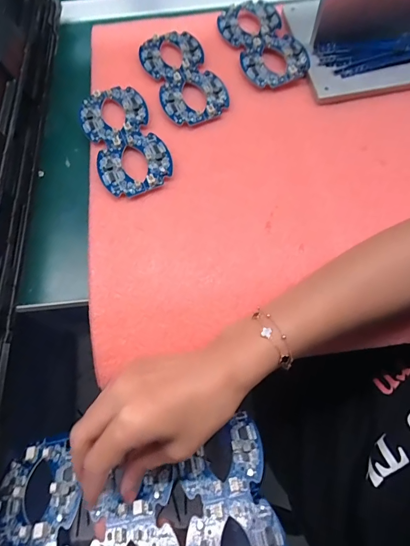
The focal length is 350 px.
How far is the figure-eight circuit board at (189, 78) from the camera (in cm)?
37.1
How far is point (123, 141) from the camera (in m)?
0.334
